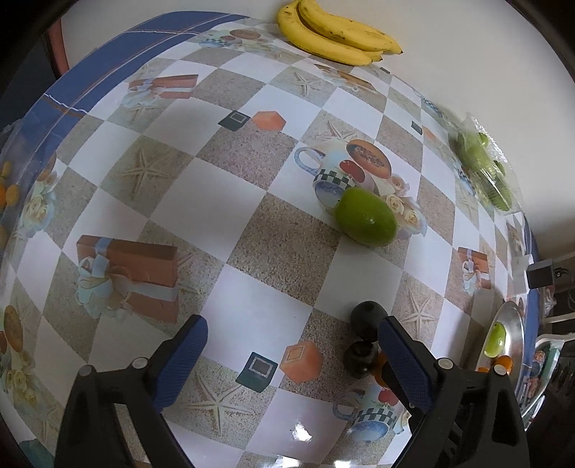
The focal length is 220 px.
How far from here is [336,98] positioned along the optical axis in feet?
0.686

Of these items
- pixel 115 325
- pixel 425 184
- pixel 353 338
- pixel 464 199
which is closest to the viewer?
pixel 115 325

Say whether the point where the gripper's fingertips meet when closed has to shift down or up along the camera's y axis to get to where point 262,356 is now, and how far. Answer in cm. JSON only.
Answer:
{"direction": "down", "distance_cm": 3.3}

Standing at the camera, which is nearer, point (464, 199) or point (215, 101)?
point (215, 101)

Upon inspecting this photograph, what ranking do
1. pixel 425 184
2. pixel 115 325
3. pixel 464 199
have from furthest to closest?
pixel 464 199 → pixel 425 184 → pixel 115 325

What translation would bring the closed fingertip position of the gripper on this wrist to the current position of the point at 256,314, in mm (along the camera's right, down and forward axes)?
(-23, 5, 9)

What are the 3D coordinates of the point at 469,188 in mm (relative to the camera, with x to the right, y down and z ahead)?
(274, -101, 249)

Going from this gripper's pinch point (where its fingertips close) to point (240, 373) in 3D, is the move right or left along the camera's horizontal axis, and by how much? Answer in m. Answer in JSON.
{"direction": "left", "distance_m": 0.033}

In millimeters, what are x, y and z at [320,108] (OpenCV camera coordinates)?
(31, -154, 198)

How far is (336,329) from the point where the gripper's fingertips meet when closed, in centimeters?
4.4

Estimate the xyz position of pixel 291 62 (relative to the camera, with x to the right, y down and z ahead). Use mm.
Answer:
(1, -252, 212)

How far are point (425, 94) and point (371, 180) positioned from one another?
0.329 metres

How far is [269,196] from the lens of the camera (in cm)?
16.2

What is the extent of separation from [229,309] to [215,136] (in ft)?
0.457

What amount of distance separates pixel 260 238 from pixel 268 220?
15 millimetres

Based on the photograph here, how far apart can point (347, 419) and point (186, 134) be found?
0.270 meters

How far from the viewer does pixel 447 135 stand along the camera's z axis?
276 millimetres

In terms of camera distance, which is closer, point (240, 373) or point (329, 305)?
point (240, 373)

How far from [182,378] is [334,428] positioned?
5.12 inches

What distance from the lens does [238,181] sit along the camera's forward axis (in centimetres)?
15.8

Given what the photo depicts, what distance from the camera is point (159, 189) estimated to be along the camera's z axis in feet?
0.461

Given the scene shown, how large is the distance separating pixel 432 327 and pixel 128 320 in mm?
256

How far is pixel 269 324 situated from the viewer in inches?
5.52

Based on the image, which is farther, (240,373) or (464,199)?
(464,199)

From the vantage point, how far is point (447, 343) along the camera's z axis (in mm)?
177

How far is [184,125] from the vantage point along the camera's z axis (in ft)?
0.513

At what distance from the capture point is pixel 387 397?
14.7 centimetres
